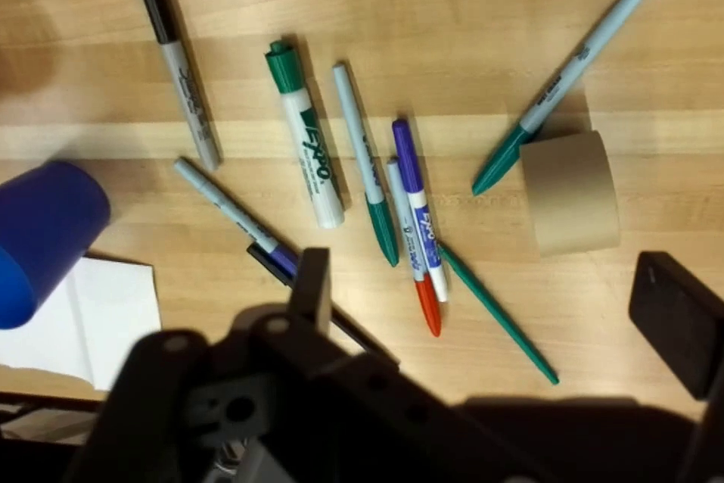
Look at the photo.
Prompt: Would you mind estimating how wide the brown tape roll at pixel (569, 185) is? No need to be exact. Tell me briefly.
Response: That'd be about 4 centimetres.

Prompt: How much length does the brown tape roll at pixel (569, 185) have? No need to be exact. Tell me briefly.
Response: Probably 6 centimetres.

